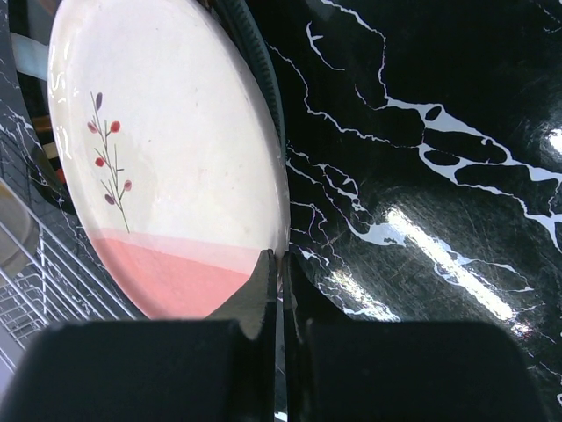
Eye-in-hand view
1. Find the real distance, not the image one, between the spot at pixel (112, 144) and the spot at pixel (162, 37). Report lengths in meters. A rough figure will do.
0.09 meters
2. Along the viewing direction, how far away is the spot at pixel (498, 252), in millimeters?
154 millimeters
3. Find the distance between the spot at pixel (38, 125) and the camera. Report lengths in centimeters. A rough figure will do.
26 centimeters
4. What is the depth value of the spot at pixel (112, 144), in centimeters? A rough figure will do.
23 centimeters
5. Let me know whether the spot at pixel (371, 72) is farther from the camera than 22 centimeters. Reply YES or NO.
NO
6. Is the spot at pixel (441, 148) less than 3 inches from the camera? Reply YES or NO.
NO
